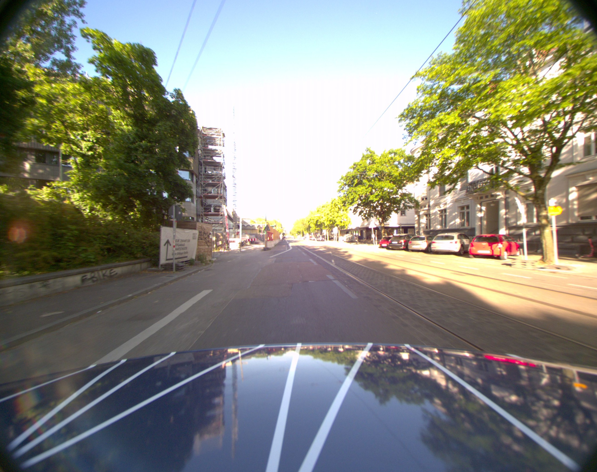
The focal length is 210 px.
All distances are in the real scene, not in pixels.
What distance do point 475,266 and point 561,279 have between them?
342 cm

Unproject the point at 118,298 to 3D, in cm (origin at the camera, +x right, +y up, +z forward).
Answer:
(-516, -170, 596)

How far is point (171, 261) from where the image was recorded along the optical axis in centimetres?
1004

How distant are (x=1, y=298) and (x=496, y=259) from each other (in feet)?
64.5

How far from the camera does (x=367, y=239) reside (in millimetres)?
45839

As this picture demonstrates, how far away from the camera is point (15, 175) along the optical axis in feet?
17.7

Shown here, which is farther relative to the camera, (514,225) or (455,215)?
(455,215)

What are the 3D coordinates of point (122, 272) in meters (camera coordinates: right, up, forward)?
(-6.81, -1.32, 8.06)

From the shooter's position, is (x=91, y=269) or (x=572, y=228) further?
(x=572, y=228)

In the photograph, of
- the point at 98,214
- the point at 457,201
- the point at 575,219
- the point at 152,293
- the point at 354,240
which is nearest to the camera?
the point at 152,293

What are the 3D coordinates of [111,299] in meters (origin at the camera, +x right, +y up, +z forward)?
(-5.25, -1.69, 5.84)

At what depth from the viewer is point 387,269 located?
10327 mm

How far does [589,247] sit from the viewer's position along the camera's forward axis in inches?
454

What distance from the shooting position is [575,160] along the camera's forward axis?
1265 centimetres

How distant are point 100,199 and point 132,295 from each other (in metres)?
4.87

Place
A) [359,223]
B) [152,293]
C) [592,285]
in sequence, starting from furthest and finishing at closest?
[359,223] → [592,285] → [152,293]

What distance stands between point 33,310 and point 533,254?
982 inches

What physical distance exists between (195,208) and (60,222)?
25.9 meters

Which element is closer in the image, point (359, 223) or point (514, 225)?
point (514, 225)

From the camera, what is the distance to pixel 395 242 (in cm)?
2082

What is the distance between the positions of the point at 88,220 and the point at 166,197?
4.50 meters

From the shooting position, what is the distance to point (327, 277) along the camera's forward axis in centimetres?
854

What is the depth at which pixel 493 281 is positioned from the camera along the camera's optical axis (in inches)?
300
